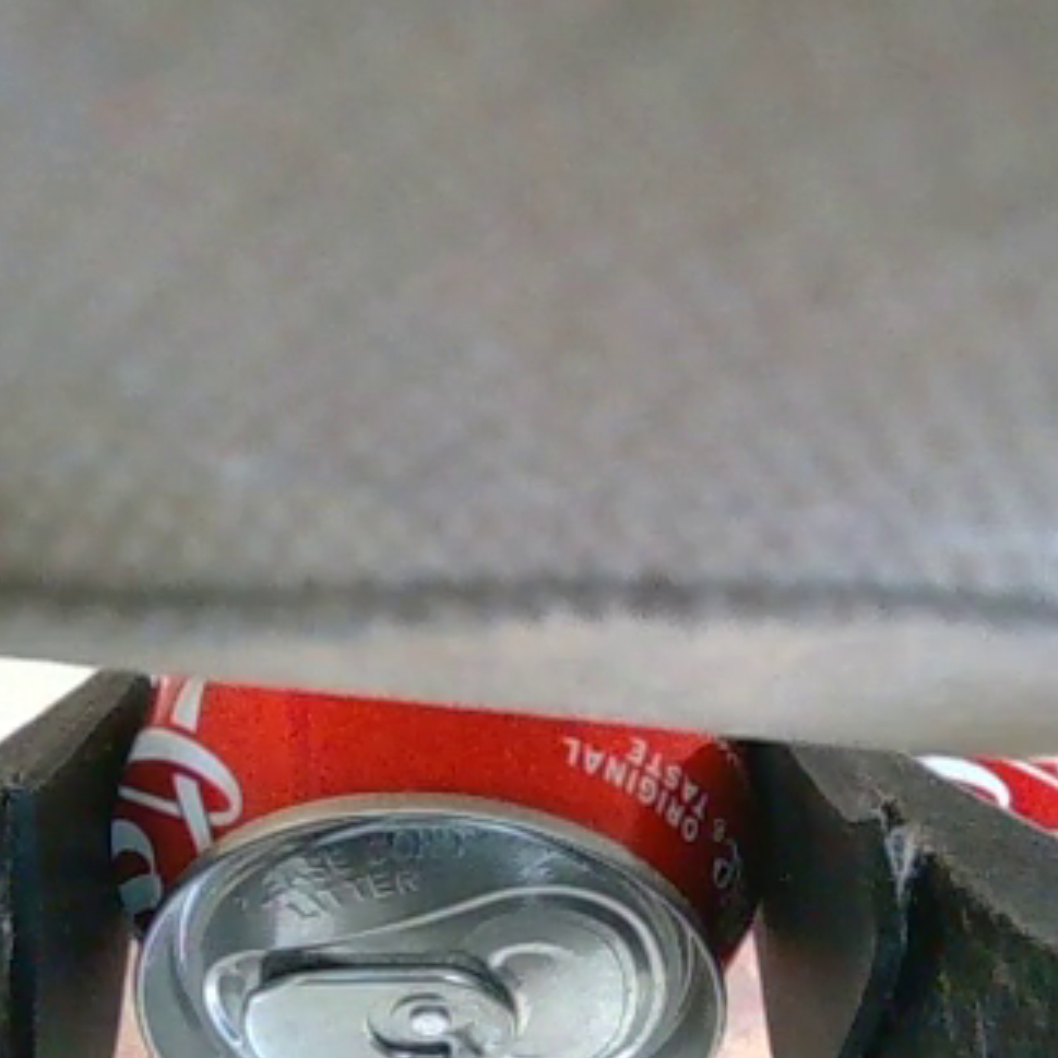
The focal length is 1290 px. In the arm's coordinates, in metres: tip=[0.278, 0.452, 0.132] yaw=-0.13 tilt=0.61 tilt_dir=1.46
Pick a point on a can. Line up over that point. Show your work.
Can: at (443, 935)
Going straight down, the gripper lands at: (451, 681)
Error right in the image ~ 0.000 m
Error up in the image ~ -0.009 m
Image right, in the arm's axes = (cos(yaw), sin(yaw)) = (cos(-0.13), sin(-0.13)) = (0.992, -0.130)
Image up, in the arm's axes = (-sin(yaw), cos(yaw)) = (0.130, 0.992)
Move = error right * image right + error up * image up = 0.000 * (0.992, -0.130) + (-0.009) * (0.130, 0.992) = (-0.001, -0.009) m
Target = tip + move = (0.278, 0.452) + (-0.001, -0.009) = (0.277, 0.443) m
Distance to move = sqrt((-0.001)**2 + (-0.009)**2) = 0.009 m
Lined up already (within 0.02 m)? 0.009 < 0.02, so yes
